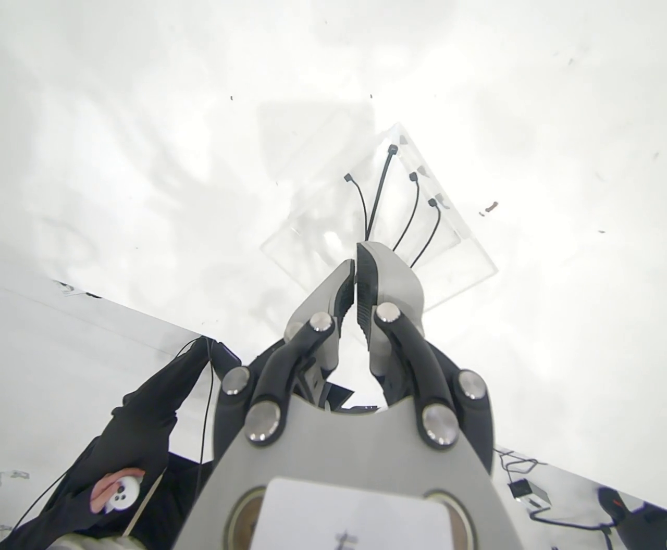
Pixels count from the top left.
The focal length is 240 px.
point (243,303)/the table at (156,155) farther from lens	point (243,303)
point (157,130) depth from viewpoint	14.2 centimetres
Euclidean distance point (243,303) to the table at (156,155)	11.8 centimetres
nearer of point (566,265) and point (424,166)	point (424,166)
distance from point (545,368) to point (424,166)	21.3 centimetres
